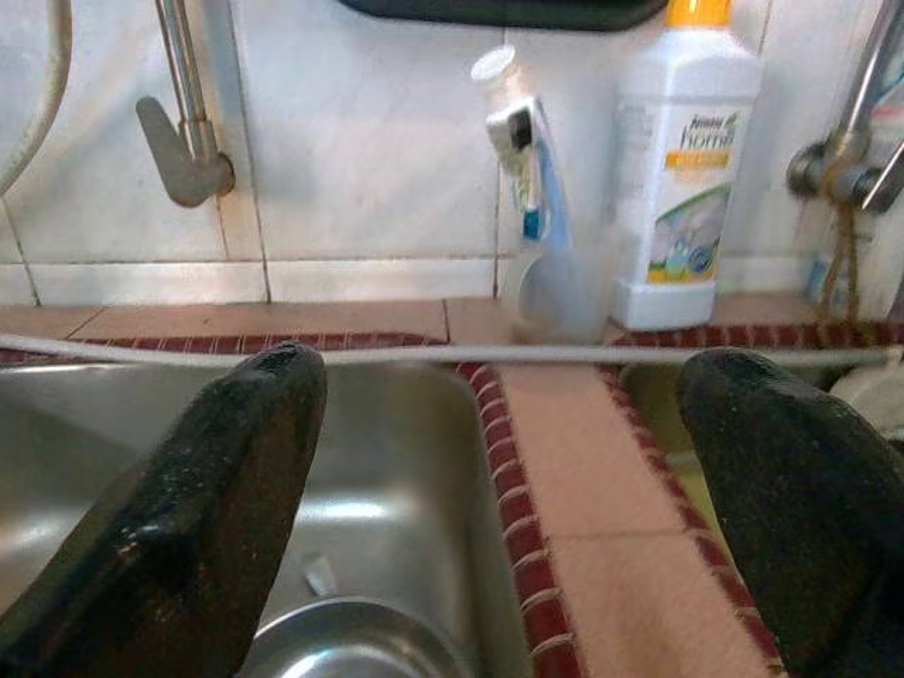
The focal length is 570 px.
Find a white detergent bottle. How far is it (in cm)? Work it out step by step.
Position in the image: (688, 91)
Edges: (619, 151), (735, 176)
Size in pixels = √((735 − 619)² + (176 − 151)²) = 119 px
Physical size ≈ 7.9 cm
Distance from the camera = focal length × physical size / size in pixels = 570 × 7.9 / 119 = 37.8 cm
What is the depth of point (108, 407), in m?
0.410
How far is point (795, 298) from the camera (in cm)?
48.1
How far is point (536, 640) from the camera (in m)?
0.215
